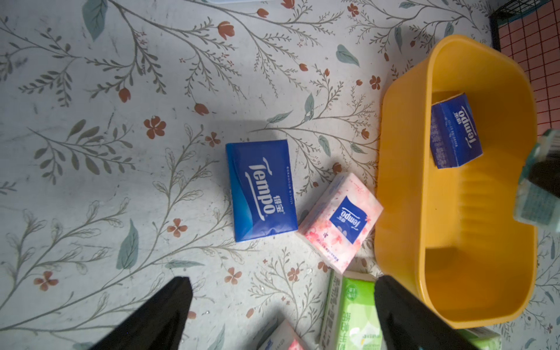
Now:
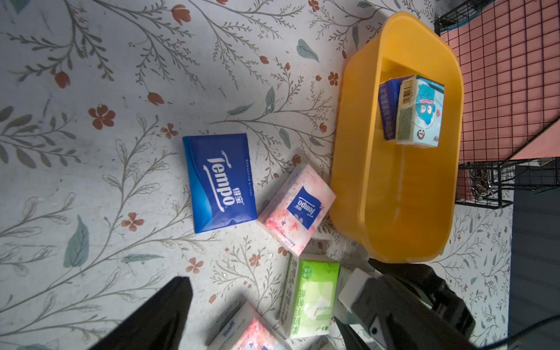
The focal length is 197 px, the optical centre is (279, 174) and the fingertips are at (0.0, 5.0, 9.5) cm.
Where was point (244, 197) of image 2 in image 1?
[285, 205]
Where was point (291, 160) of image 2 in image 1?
[331, 168]
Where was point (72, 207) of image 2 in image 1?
[126, 211]
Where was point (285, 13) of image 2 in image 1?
[324, 20]
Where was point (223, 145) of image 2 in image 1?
[264, 151]
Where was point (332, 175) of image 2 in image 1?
[377, 185]
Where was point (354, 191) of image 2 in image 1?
[408, 210]
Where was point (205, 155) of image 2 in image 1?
[247, 162]
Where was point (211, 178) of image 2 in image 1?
[252, 185]
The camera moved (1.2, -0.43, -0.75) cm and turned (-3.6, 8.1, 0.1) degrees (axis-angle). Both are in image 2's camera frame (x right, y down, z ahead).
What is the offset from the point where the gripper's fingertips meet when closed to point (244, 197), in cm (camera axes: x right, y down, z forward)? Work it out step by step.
Match in image 1: (285, 205)
Lens distortion: small
Corrected for the turn = (285, 205) rotated by (3.6, -8.1, -0.1) degrees = (257, 193)
Shift in x = 257 - 244 = 13 px
Pixels from centre = 257 - 279 = -22 px
Depth = (focal length * move right - pixels from centre * move ahead) / shift = (197 * 1.2 - (-22) * (-0.75)) / 13 = (236.4 - 16.5) / 13 = 219.9 / 13 = 16.9 cm
Right of the camera ≈ -3.0 cm
Down from the camera ≈ 1.8 cm
Offset = (right, down, depth) - fingertips = (-3.0, 1.8, 16.9) - (0.0, 5.0, 9.5) = (-3.0, -3.2, 7.4) cm
Between the fingers? no
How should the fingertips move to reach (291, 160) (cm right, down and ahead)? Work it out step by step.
Match in image 1: (331, 168)
Lens distortion: small
Corrected for the turn = (331, 168) rotated by (3.6, -8.1, -0.1) degrees = (302, 156)
Shift in x = 302 - 291 = 11 px
Pixels from centre = 302 - 279 = 23 px
Depth = (focal length * move right - pixels from centre * move ahead) / shift = (197 * 1.2 - 23 * (-0.75)) / 11 = (236.4 - (-17.25)) / 11 = 253.65 / 11 = 23.1 cm
Right of the camera = (x - centre x) * depth / focal length = (291 - 279) * 23.1 / 197 = 1.4 cm
Down from the camera = (y - centre y) * depth / focal length = (160 - 174) * 23.1 / 197 = -1.6 cm
Offset = (right, down, depth) - fingertips = (1.4, -1.6, 23.1) - (0.0, 5.0, 9.5) = (1.4, -6.6, 13.6) cm
Between the fingers? no
